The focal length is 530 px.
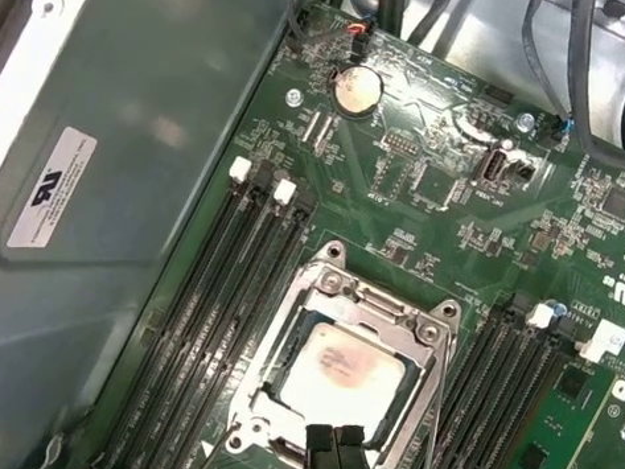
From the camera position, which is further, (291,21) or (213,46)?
(291,21)

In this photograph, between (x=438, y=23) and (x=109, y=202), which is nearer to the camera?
(x=109, y=202)

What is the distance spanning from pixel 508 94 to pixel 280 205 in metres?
0.108

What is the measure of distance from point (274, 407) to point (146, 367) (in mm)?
59

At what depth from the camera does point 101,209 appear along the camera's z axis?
5.90 inches

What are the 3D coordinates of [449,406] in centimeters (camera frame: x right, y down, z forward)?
(5.8, 7.3, 22.0)

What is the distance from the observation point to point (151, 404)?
22.5 centimetres

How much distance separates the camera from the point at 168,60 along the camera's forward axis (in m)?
0.145

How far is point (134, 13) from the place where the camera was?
118 mm

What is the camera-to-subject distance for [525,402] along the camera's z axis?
0.221 meters

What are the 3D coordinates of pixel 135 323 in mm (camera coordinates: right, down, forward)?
(-79, 39, 230)

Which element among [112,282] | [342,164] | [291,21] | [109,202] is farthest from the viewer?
[342,164]

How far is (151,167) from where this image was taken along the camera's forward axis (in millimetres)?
171

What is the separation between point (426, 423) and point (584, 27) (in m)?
0.163

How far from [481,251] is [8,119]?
191 millimetres

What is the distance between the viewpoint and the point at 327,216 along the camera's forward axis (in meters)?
0.230

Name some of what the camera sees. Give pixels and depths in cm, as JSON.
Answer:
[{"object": "cpu", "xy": [341, 370], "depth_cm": 21.8}, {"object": "motherboard", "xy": [439, 188], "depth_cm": 22.9}, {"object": "cover", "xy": [382, 300], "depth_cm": 22.1}]

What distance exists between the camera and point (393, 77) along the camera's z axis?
0.759 ft
